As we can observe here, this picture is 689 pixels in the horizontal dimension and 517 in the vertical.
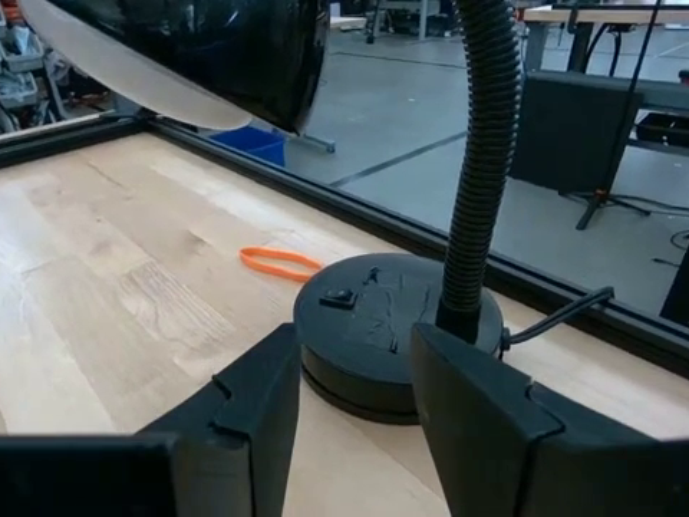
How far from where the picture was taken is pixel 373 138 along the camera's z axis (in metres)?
3.202

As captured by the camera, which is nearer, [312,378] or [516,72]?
[516,72]

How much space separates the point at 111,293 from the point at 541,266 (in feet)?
6.091

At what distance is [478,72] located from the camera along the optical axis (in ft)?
0.651

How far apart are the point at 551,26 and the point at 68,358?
2.824 metres

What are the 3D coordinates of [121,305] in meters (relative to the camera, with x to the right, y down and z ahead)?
(-0.166, 0.035, 0.331)

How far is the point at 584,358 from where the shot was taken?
0.946 ft

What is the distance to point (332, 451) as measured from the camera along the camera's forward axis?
232 mm

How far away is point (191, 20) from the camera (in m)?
0.139

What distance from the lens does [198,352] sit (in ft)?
0.950

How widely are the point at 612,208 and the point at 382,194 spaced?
110.6 cm

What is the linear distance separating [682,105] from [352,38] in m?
5.037

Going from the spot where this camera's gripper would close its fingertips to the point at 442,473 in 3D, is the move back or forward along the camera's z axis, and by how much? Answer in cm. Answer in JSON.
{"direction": "back", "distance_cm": 2.1}

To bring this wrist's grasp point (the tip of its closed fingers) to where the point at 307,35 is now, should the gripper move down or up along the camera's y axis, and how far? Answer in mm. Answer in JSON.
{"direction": "up", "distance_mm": 96}

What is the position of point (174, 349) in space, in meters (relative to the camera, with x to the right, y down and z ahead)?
(-0.111, 0.059, 0.292)

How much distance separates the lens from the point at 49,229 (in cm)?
43.1

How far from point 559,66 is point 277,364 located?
319.2 cm

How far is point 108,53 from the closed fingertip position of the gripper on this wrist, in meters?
0.112

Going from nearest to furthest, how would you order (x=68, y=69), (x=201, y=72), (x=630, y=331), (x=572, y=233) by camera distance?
1. (x=201, y=72)
2. (x=630, y=331)
3. (x=68, y=69)
4. (x=572, y=233)

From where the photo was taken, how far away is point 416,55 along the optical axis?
5.400 metres

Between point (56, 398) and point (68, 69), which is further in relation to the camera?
point (68, 69)

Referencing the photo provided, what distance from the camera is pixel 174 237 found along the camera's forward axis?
1.363 feet

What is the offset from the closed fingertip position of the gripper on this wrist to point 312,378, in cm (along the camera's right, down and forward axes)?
(-2.1, 5.0, 15.6)

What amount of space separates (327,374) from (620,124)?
7.980 feet

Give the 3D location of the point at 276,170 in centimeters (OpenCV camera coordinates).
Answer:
(-7.8, -9.8, 51.5)

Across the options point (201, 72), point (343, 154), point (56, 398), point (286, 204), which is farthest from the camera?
point (343, 154)
